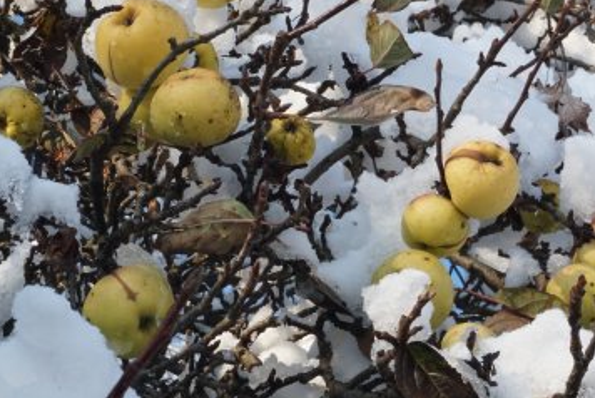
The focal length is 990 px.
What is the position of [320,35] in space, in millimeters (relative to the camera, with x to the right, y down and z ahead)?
(49, -353, 2152)

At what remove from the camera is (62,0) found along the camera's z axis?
2245mm

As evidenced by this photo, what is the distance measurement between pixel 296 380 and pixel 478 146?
2.07 ft

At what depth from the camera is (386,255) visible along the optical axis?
1.99 m

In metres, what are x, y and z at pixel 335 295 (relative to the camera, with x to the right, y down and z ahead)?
(0.07, 0.18, 1.91)

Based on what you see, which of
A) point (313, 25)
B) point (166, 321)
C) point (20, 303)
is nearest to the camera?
point (166, 321)

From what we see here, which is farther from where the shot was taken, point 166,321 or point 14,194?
point 14,194

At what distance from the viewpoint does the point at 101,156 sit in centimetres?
180

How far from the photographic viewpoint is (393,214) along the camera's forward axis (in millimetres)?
2035

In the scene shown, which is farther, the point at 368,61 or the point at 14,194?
the point at 368,61

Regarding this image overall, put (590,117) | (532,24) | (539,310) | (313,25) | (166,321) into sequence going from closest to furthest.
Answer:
(166,321), (313,25), (539,310), (590,117), (532,24)

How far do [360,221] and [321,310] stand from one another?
21cm

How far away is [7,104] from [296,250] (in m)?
0.86

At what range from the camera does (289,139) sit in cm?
199

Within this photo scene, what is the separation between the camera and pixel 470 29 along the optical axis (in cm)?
436

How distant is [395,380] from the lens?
5.32ft

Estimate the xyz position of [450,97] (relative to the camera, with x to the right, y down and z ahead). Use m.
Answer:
(0.33, -0.22, 2.19)

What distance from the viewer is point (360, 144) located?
220 cm

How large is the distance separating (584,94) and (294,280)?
1.13 m

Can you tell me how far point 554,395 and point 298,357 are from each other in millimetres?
953

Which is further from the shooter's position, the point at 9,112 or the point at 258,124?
the point at 9,112

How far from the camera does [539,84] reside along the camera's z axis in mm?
2696

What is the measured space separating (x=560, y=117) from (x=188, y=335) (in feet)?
4.10
